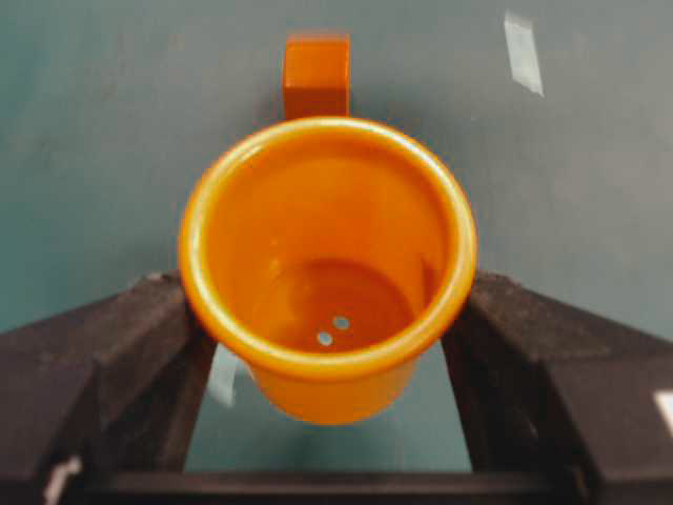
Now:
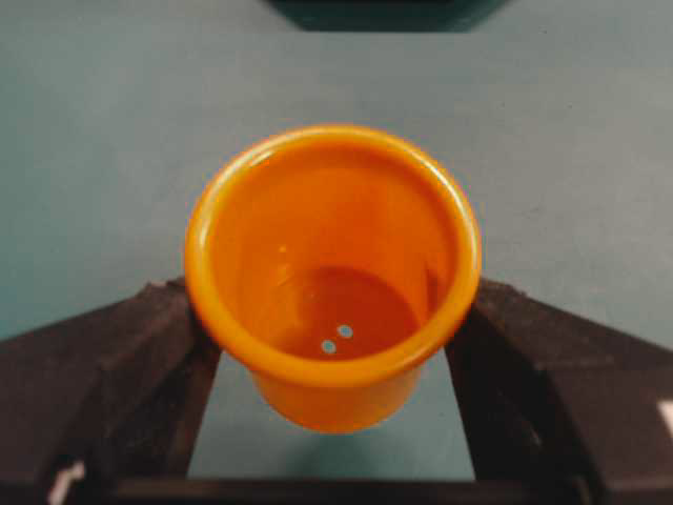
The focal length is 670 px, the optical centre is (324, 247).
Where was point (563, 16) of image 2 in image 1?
out of view
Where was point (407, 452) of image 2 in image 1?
[361, 34]
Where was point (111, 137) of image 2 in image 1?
out of view
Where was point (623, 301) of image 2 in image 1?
out of view
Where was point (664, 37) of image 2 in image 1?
out of view
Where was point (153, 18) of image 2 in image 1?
out of view
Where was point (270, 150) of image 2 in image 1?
moved
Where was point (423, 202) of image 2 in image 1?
moved
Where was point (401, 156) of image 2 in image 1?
moved
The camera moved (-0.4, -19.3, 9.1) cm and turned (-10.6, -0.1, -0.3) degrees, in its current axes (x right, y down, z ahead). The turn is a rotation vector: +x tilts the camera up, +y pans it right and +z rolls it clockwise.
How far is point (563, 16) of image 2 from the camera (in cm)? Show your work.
Same point in image 1: out of view, so can't triangulate
Depth ≈ 21.8 cm
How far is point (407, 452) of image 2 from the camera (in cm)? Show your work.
Same point in image 1: (361, 34)
Lens distortion: small
Without the rotation = (361, 34) rotated by (10.6, 0.1, 0.3) degrees = (367, -113)
Parallax in y = -113 - 452 = -565 px
Pixels from centre = -113 - 247 = -360 px
Depth = (focal length × move down - pixels from centre × move ahead) / parallax = (670 × (-19.3) - (-360) × 9.1) / (-565) = (-12931 - (-3276)) / (-565) = -9655 / (-565) = 17.1 cm
